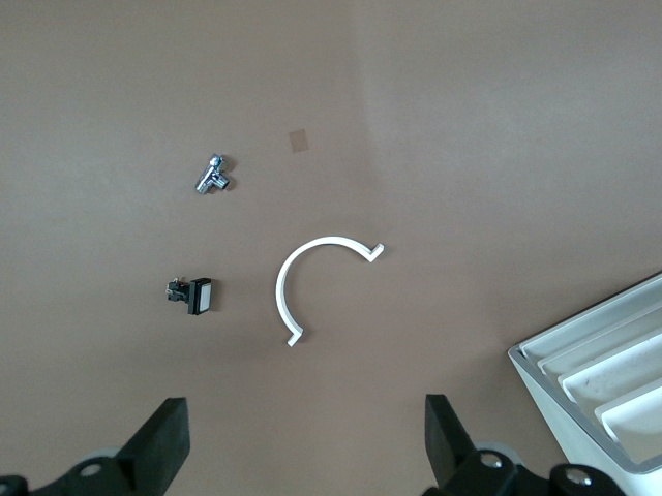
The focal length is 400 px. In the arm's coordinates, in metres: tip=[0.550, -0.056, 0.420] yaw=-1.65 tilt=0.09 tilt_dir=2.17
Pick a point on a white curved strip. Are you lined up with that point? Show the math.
White curved strip: pixel (281, 286)
Spot straight below the gripper: (347, 253)
Gap right in the image: about -0.096 m
Gap up in the image: about -0.046 m
Image right, in the arm's axes = (cos(yaw), sin(yaw)) = (cos(-1.65), sin(-1.65)) = (-0.079, -0.997)
Image up, in the arm's axes = (-sin(yaw), cos(yaw)) = (0.997, -0.079)
Move = gap right * image right + gap up * image up = -0.096 * (-0.079, -0.997) + (-0.046) * (0.997, -0.079) = (-0.038, 0.099) m
Target = tip + move = (0.550, -0.056) + (-0.038, 0.099) = (0.512, 0.043) m
Length of the move = sqrt((-0.038)^2 + 0.099^2) = 0.106 m
Lined up (within 0.02 m)? 0.106 >= 0.02, so no
